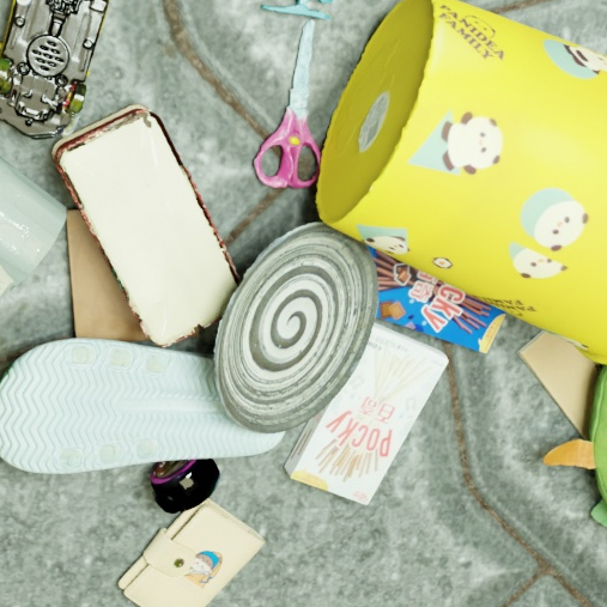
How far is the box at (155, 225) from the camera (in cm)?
82.4
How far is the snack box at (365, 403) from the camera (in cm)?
97.8
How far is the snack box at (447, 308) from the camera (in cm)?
94.8
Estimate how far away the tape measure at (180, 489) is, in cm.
93.3
